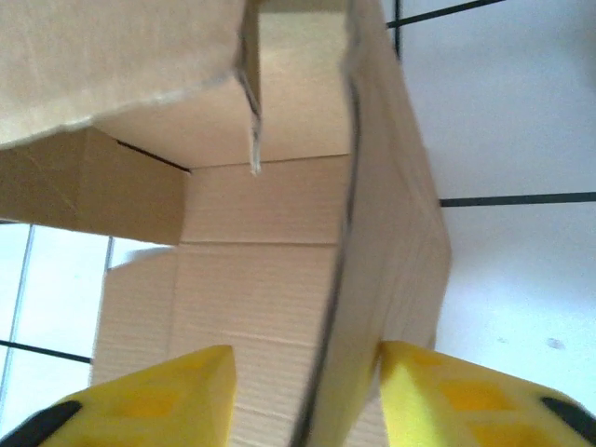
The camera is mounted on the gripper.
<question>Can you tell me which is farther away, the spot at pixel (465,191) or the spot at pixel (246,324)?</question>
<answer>The spot at pixel (246,324).</answer>
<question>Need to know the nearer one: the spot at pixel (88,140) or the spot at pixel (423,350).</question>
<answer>The spot at pixel (423,350).</answer>
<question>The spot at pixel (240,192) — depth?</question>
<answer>Approx. 219 millimeters.</answer>
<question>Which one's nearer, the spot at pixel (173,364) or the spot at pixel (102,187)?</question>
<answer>The spot at pixel (173,364).</answer>
